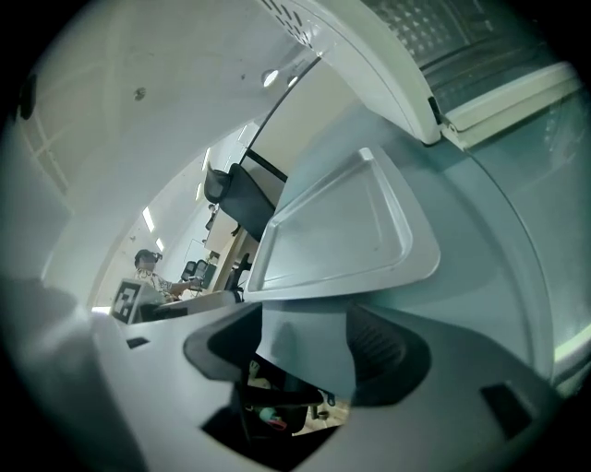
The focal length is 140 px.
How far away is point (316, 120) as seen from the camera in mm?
543

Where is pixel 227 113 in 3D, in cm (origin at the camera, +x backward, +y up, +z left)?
(-263.8, 309.4, 189.8)

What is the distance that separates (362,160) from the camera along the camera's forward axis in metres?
0.19

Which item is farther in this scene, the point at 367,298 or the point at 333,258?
the point at 333,258

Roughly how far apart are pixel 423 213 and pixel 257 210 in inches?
31.94

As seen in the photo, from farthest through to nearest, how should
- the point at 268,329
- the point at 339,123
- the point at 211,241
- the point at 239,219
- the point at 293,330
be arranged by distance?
1. the point at 211,241
2. the point at 239,219
3. the point at 339,123
4. the point at 268,329
5. the point at 293,330

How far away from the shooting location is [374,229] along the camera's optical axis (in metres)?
0.13

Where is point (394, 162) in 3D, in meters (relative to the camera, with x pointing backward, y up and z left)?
(-0.138, 0.086, -0.112)

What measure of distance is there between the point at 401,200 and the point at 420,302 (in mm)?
85

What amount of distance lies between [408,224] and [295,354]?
0.569 ft

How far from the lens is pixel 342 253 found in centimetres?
14.9

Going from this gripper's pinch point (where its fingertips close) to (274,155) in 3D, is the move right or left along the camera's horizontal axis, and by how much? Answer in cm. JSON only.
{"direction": "left", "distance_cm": 14.5}

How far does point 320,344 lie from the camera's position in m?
0.12

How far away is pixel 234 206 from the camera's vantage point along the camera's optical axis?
884mm

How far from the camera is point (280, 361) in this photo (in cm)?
13.5

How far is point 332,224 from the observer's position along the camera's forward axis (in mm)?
186

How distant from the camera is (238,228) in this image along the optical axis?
3.646ft

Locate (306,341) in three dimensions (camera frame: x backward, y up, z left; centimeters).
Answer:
(-13.0, -11.8, -0.5)

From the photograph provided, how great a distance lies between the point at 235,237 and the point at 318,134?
3.001ft

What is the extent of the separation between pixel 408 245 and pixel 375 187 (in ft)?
0.29

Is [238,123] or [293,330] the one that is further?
[238,123]

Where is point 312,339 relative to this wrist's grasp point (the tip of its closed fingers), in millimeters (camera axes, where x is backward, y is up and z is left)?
(-19, -59, -18)

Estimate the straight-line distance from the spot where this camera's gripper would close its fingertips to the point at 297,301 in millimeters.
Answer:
77

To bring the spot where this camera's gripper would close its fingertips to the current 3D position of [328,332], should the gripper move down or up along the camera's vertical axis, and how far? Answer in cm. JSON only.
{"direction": "down", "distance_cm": 4.4}

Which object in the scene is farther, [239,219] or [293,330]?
[239,219]

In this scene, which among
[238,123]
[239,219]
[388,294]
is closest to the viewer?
[388,294]

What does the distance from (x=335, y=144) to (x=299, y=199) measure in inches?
7.87
